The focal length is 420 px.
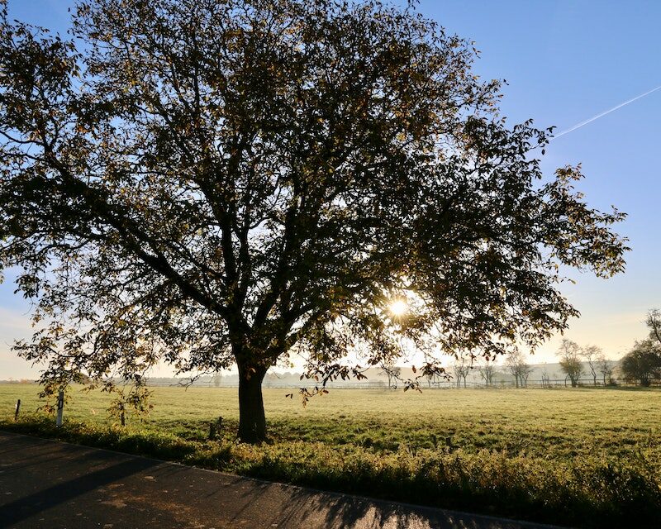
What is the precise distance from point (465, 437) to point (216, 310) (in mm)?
16268

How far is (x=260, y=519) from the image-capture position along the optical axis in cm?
636

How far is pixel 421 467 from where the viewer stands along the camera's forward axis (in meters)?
8.48

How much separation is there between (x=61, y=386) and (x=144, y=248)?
5080 mm

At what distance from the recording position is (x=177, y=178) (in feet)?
42.9

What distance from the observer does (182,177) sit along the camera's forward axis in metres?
12.7

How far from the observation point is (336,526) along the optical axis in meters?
6.17

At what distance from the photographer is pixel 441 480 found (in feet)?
25.5

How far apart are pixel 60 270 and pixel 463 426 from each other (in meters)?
23.6

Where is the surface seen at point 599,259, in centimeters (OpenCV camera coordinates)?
(822, -14, 1276)

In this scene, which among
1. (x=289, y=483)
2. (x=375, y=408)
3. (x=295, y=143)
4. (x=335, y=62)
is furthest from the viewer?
(x=375, y=408)

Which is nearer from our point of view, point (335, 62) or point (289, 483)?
point (289, 483)

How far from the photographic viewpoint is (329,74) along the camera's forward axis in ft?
41.8

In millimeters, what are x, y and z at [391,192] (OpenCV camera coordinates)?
(1540, -1833, 10578)

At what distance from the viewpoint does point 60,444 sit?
1246 cm

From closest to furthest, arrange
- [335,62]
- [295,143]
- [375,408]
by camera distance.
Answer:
[295,143] < [335,62] < [375,408]

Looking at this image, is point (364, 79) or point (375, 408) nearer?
point (364, 79)

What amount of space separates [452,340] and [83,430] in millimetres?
12486

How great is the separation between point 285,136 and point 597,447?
66.0 feet

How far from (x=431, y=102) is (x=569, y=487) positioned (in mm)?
11550

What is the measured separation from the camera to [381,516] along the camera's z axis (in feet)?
21.6

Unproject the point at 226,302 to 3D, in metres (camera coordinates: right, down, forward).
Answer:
(-3.03, 1.12, 12.20)
